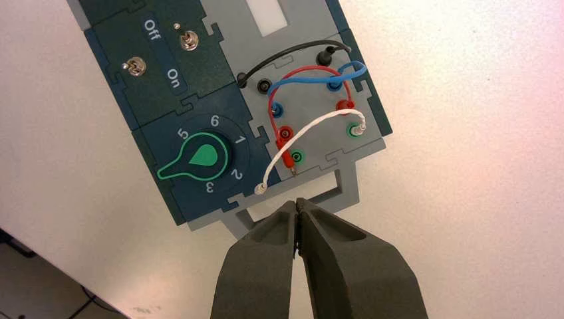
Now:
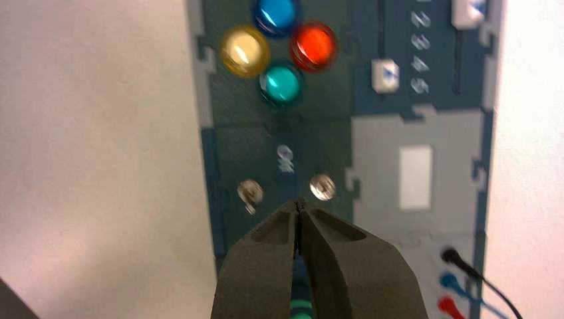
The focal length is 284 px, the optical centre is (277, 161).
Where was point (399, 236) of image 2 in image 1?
[271, 58]
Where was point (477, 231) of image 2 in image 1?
[339, 29]
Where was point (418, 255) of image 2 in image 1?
[296, 69]
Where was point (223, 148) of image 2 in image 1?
[104, 39]
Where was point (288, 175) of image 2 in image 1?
[158, 40]
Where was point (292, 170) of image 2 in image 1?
[159, 35]
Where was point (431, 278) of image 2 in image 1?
[318, 87]
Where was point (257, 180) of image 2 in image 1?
[138, 54]
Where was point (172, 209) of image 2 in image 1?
[126, 141]
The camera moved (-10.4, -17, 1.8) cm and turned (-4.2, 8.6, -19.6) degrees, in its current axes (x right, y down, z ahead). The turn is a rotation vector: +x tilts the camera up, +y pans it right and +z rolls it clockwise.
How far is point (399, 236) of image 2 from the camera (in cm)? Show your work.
In image 1: (271, 58)
Lens distortion: small
Corrected for the turn = (271, 58) rotated by (4.2, -8.6, 19.6) degrees = (268, 30)
Parallax in y = 30 − 236 = -206 px
Pixels from centre = 30 − 161 = -131 px
Depth = (focal length × move down − pixels from centre × move ahead) / parallax = (284 × (-17) − (-131) × 1.8) / (-206) = (-4828 − (-235.8)) / (-206) = -4592.2 / (-206) = 22.3 cm
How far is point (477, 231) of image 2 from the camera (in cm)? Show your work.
In image 1: (339, 29)
Lens distortion: small
Corrected for the turn = (339, 29) rotated by (4.2, -8.6, 19.6) degrees = (341, 30)
Parallax in y = 30 − 231 = -201 px
Pixels from centre = 30 − 161 = -131 px
Depth = (focal length × move down − pixels from centre × move ahead) / parallax = (284 × (-17) − (-131) × 1.8) / (-201) = (-4828 − (-235.8)) / (-201) = -4592.2 / (-201) = 22.8 cm
